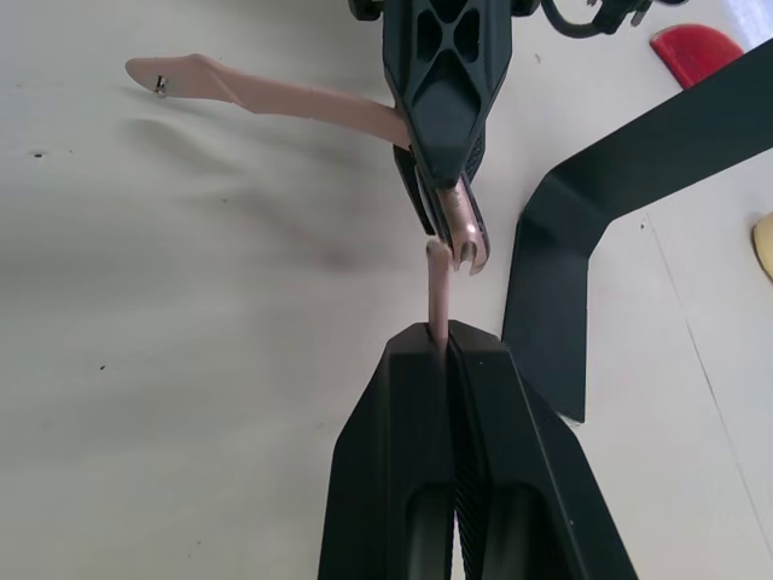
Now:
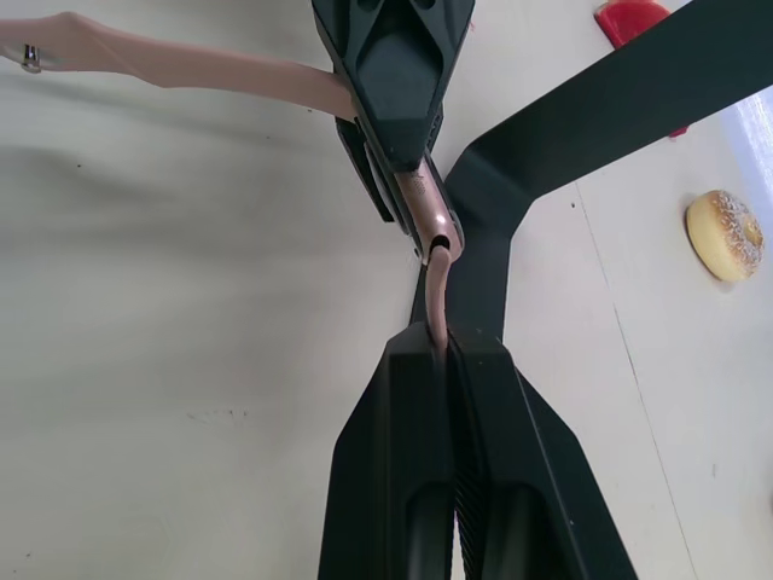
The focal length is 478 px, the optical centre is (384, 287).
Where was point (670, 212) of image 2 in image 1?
[737, 231]
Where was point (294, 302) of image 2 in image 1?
[401, 317]
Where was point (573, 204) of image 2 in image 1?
[642, 225]
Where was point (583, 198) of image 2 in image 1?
[652, 219]
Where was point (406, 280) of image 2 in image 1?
[495, 298]
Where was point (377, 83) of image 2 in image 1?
moved
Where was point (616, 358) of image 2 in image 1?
[694, 377]
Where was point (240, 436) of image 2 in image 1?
hidden
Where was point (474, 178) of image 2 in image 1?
[554, 201]
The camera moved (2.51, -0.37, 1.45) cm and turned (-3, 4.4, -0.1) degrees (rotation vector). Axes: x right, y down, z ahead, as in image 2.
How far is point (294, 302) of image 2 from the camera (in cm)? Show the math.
Same point in image 1: (401, 317)
Lens distortion: small
Without the rotation = (401, 317) rotated by (3, -4.4, 0.1) degrees = (364, 292)
Disparity in x = 364 - 294 = 70 px
Pixels from centre = 364 - 384 = -20 px
Depth = (focal length × move right - pixels from centre × move ahead) / disparity = (478 × 2.51 - (-20) × 1.45) / 70 = (1199.78 - (-29)) / 70 = 1228.78 / 70 = 17.6 cm
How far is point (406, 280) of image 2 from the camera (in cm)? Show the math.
Same point in image 1: (495, 298)
Lens distortion: small
Without the rotation = (495, 298) rotated by (3, -4.4, 0.1) degrees = (457, 273)
Disparity in x = 457 - 406 = 51 px
Pixels from centre = 457 - 384 = 73 px
Depth = (focal length × move right - pixels from centre × move ahead) / disparity = (478 × 2.51 - 73 × 1.45) / 51 = (1199.78 - 105.85) / 51 = 1093.93 / 51 = 21.4 cm
